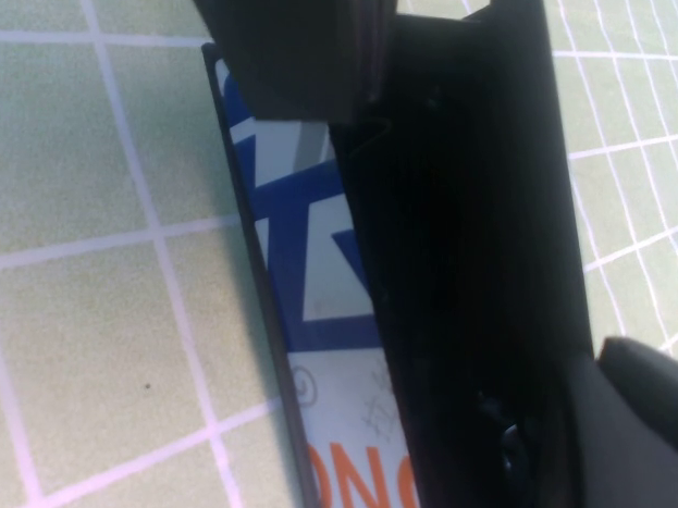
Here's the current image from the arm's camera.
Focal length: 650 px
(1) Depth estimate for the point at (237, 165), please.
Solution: 16.6 centimetres.
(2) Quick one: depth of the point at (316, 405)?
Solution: 15.4 centimetres.
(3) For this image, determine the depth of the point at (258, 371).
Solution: 16.1 centimetres.
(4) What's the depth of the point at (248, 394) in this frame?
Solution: 15.7 centimetres.
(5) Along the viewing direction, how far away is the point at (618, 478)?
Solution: 7.2 centimetres.
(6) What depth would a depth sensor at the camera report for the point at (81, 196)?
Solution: 14.1 centimetres.
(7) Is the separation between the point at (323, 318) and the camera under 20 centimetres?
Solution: Yep.
